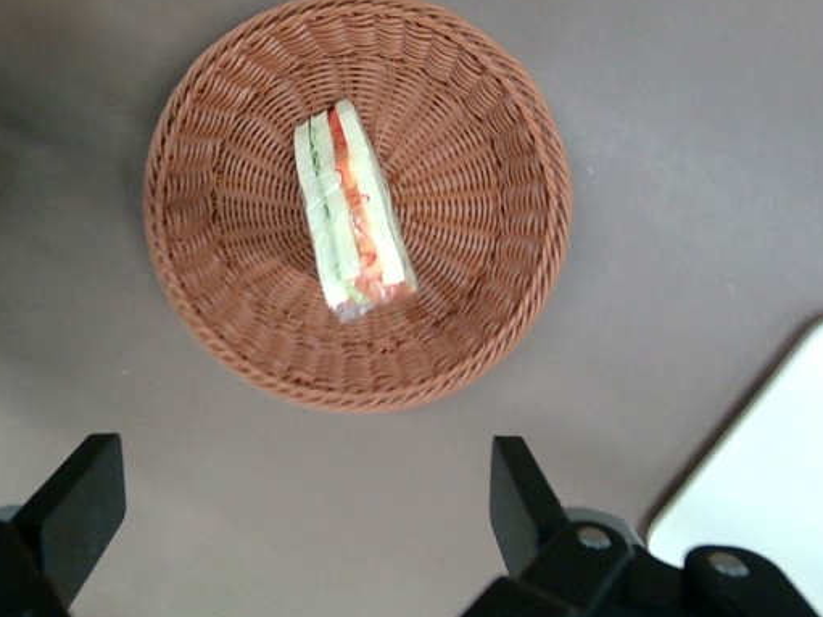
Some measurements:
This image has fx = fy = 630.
1. How far must the end effector move forward until its tips are level with the round reddish-brown wicker basket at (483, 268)?
(A) 46 millimeters
(B) 87 millimeters
(C) 165 millimeters
(D) 311 millimeters
D
2. What's the sideways correction so the jaws line up with the round reddish-brown wicker basket?
(A) right by 109 millimeters
(B) left by 109 millimeters
A
